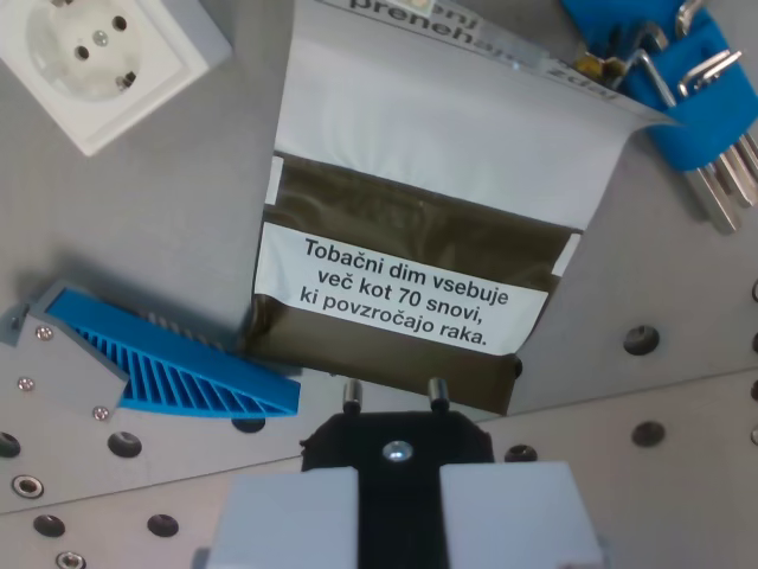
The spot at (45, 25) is 0.042 meters above the table.
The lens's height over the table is 0.319 meters.
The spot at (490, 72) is 0.015 meters above the table.
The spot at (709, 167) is 0.018 meters above the table.
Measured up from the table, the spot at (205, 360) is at 0.021 meters.
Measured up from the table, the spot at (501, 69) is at 0.015 meters.
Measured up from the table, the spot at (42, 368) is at 0.041 meters.
